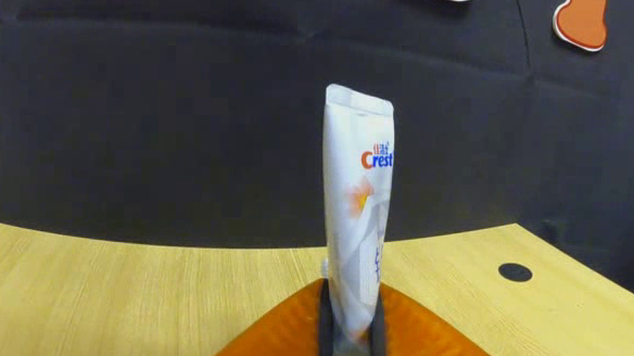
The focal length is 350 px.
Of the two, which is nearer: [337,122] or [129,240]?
[337,122]

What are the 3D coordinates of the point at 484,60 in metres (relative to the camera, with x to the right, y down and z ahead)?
(0.218, -0.170, 0.389)

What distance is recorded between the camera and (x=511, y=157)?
501 millimetres

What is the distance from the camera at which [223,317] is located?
367mm

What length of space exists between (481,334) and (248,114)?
399 millimetres

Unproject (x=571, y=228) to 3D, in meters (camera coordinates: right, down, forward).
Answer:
(0.594, 0.162, 0.660)

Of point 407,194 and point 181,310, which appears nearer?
point 181,310

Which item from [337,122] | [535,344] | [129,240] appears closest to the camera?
[337,122]

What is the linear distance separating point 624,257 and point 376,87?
3.041 feet

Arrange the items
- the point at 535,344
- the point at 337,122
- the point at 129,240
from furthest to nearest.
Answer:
the point at 129,240
the point at 535,344
the point at 337,122

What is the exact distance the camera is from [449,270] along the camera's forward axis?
1.559ft

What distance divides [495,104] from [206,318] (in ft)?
1.608

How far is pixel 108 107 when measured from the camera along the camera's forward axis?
323 millimetres

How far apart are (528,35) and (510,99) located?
11.2 cm

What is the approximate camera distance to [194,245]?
1.529 ft

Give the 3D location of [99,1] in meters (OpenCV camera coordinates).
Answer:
(-0.228, -0.188, 0.257)

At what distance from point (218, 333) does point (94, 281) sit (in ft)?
0.593

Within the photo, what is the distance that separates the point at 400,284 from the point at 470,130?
26.2cm

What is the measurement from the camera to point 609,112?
0.503 meters

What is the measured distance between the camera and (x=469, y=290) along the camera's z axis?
16.96 inches

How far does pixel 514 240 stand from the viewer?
1.837 ft

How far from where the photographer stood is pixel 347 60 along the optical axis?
13.93 inches
